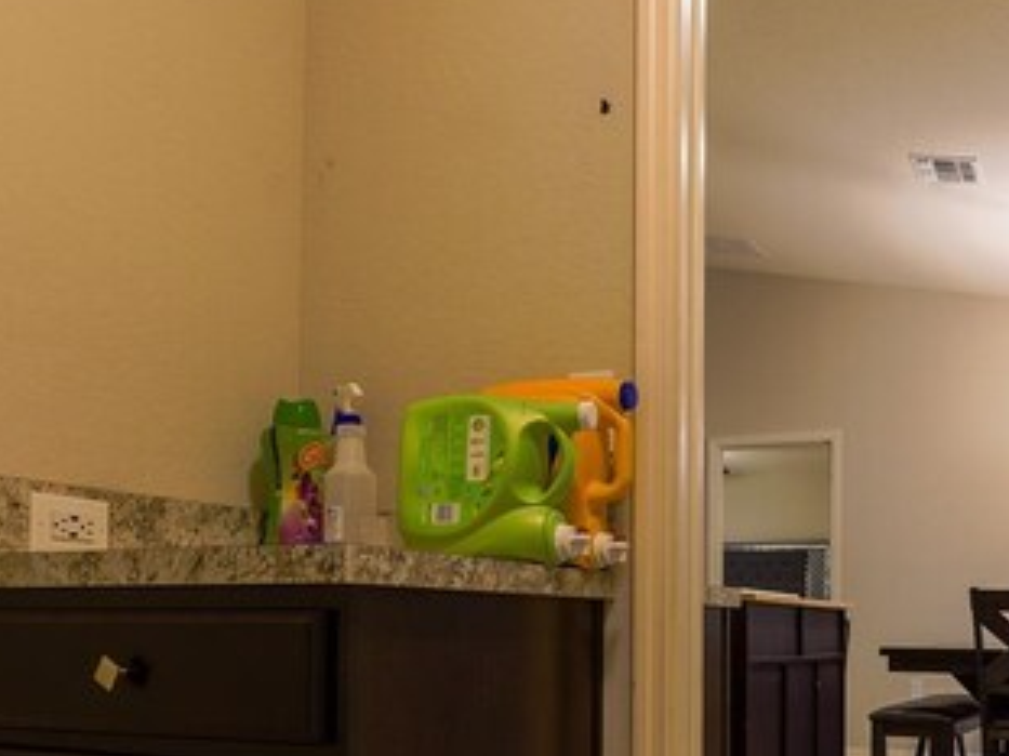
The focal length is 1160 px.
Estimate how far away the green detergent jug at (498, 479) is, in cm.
136.4
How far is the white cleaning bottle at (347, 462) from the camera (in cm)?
151.1
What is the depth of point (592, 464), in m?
1.45
